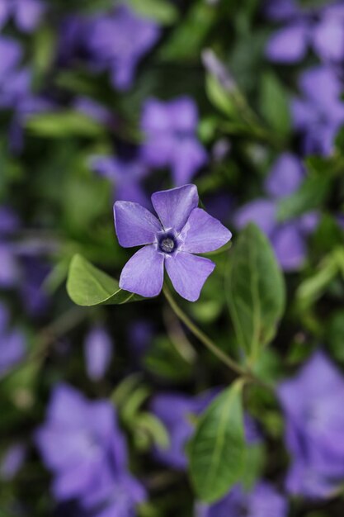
[request] Say the depth of the green leaf at (x=254, y=291). Use meters. Reply in plain English.
[reply] 0.291 metres, roughly.
[request] From where this photo was taken, how far away is the five-petaled flower at (x=168, y=243) in meters? Reply in plain English.
[reply] Roughly 0.237 metres.
[request] Which is the more faraway one, the flower stem at (x=204, y=336) or the spot at pixel (x=180, y=371)? Reply in plain English.
[reply] I think the spot at pixel (x=180, y=371).
[request] Is the spot at pixel (x=299, y=35) or the flower petal at (x=203, y=233) the nearer one? Reply in plain English.
[reply] Looks like the flower petal at (x=203, y=233).
[request] What is the distance between the five-petaled flower at (x=168, y=243) and the flower petal at (x=203, y=233), measured point to point in meters? Reply in plain English.
[reply] My estimate is 0.011 metres.
[request] The spot at pixel (x=210, y=236) vs the spot at pixel (x=20, y=410): is the first one farther from the camera?
[reply] nope
[request] Estimate the real-world distance between the green leaf at (x=254, y=291) and the flower stem at (x=204, y=336). Use meters. Reply in plain English.
[reply] I'd say 0.035 metres.
